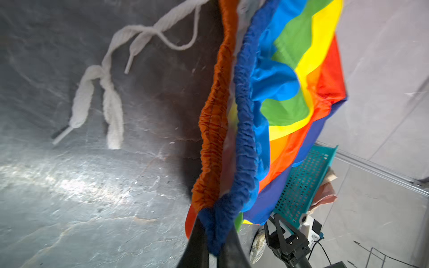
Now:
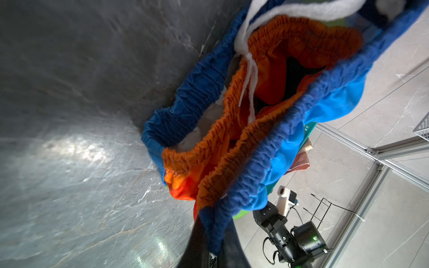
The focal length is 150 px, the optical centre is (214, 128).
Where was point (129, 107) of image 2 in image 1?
[147, 102]
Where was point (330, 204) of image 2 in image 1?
[385, 256]
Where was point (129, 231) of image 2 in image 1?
[140, 221]
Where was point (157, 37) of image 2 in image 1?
[164, 62]
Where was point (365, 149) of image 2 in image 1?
[411, 182]
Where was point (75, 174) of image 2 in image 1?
[112, 141]
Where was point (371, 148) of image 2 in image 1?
[419, 179]
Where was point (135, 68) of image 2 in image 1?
[152, 78]
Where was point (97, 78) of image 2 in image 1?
[131, 81]
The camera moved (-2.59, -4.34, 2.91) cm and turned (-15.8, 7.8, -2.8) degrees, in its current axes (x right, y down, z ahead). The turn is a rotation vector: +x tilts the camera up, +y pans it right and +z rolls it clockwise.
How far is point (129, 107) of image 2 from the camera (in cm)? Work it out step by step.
In image 1: (147, 102)
Lens distortion: small
With the camera's turn undone = (147, 102) rotated by (15.8, -7.8, 2.8) degrees = (115, 47)
Shift in y = 47 - 107 = -60 px
Pixels from centre = 47 - 128 = -81 px
Depth = (focal length * move down - pixels from centre * move ahead) / shift = (150 * (-4.34) - (-81) * 2.91) / (-60) = (-651 - (-235.71)) / (-60) = -415.29 / (-60) = 6.9 cm
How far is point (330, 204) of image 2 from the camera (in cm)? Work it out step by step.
In image 1: (385, 256)
Lens distortion: small, but non-square pixels can throw off triangulation
Estimated depth ~ 73.0 cm
